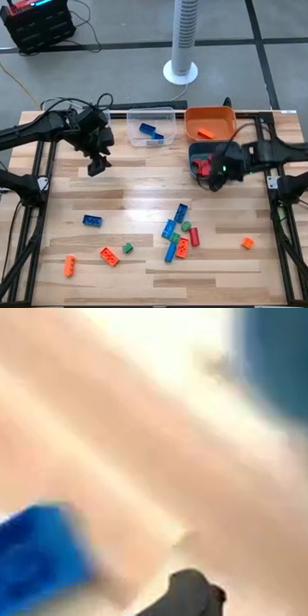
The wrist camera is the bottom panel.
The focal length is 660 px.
Input: Give the 3D distance separating the spot at pixel (x=161, y=436) and the spot at pixel (x=161, y=410). Give it in centimeters. Answer in JSON.
Output: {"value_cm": 1.0}
Input: Give the 3D distance separating the spot at pixel (x=19, y=511) and the spot at pixel (x=191, y=428). Give it in centimeters. Answer in JSON.
Output: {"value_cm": 8.0}
Input: Give the 3D distance separating the spot at pixel (x=302, y=462) and the spot at pixel (x=161, y=560). Give it in centimeters. Answer in JSON.
Output: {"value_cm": 6.8}
Input: Of the two, the spot at pixel (x=19, y=511) and the spot at pixel (x=302, y=462), which is closest to the camera? Answer in JSON.
Output: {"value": "spot at pixel (x=302, y=462)"}
Input: Can you tell if the spot at pixel (x=161, y=560) is more than 10 cm away from the camera? Answer in JSON.
Output: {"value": true}
